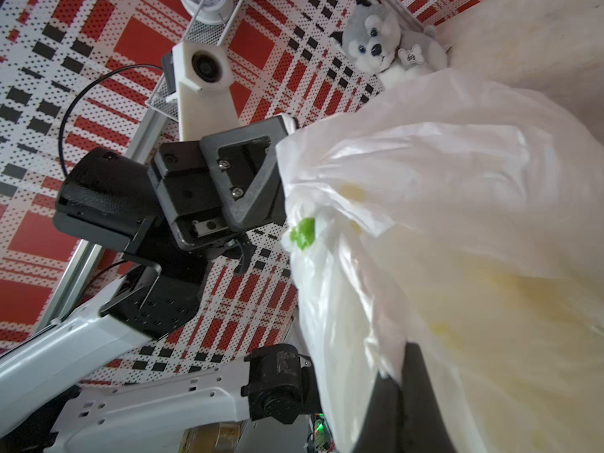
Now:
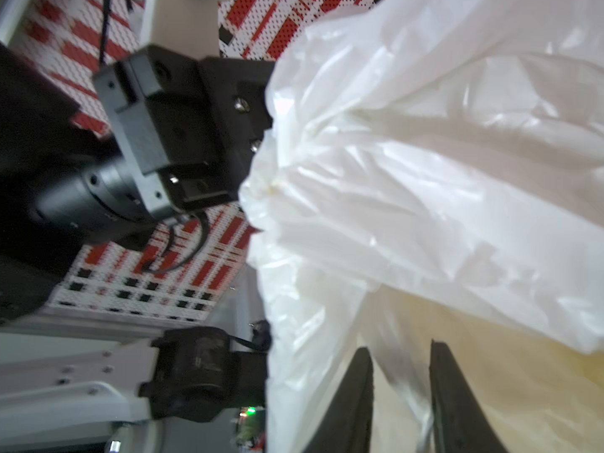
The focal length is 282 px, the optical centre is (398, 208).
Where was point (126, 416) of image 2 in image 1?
[233, 415]
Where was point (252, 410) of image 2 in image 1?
[320, 425]
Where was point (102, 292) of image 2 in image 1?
[175, 368]
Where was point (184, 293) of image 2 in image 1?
hidden
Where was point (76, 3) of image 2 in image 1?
hidden
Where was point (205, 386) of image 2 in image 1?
[285, 383]
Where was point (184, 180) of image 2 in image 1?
moved
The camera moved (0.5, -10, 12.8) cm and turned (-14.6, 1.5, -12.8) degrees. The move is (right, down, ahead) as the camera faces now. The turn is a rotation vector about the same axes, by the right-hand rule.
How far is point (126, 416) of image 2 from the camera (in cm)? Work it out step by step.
In image 1: (233, 415)
Lens distortion: small, but non-square pixels can throw off triangulation
Depth: about 28.8 cm
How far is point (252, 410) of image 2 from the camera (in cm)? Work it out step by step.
In image 1: (320, 425)
Lens distortion: small, but non-square pixels can throw off triangulation
Depth: about 38.7 cm
